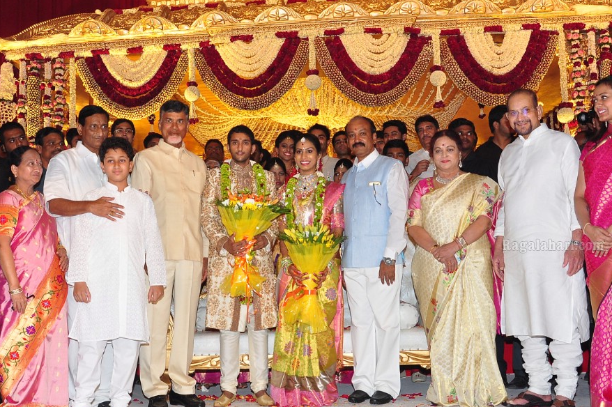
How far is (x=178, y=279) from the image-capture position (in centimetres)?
390

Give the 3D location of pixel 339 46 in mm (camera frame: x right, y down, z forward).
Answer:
(412, -1944, 8283)

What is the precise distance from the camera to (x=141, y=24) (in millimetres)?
8335

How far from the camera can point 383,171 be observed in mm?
4082

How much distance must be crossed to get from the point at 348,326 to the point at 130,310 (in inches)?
62.6

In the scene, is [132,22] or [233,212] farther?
[132,22]

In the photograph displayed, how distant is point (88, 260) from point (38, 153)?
66 centimetres

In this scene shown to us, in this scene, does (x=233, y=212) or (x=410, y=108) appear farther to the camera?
(x=410, y=108)

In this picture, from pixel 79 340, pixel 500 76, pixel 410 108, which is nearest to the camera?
pixel 79 340

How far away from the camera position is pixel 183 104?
13.5 feet

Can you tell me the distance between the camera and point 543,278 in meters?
3.71

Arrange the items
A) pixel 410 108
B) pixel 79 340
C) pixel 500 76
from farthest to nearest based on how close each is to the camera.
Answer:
pixel 410 108 > pixel 500 76 > pixel 79 340

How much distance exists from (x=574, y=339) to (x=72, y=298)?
280 cm

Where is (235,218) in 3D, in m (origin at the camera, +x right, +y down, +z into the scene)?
(-0.41, 0.09, 3.82)

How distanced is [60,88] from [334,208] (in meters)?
5.94

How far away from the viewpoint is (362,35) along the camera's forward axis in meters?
8.27

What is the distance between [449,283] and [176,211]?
5.49ft

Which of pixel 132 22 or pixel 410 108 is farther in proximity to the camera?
pixel 410 108

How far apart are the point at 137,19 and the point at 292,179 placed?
535 cm

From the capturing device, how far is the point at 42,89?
870cm

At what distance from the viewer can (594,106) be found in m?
3.64

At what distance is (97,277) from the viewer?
351 cm

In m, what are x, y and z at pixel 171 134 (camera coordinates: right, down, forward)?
(-0.82, -0.42, 4.01)
